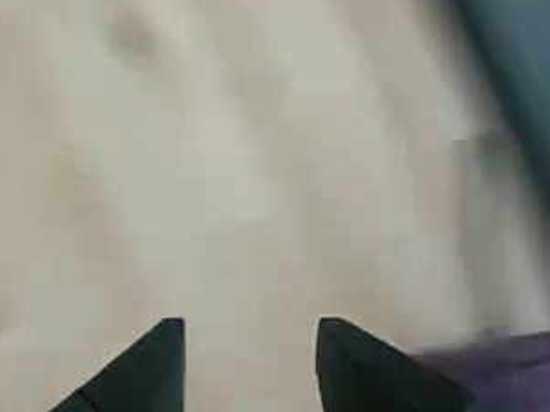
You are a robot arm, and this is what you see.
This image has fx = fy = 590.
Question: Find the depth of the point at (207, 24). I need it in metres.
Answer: Approximately 0.337 metres.

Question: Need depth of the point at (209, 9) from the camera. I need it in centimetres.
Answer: Approximately 34.0 centimetres.

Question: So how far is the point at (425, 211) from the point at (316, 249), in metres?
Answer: Approximately 0.093 metres.

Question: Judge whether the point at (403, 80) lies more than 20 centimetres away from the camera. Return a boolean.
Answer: True

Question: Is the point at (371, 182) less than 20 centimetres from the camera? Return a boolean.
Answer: False

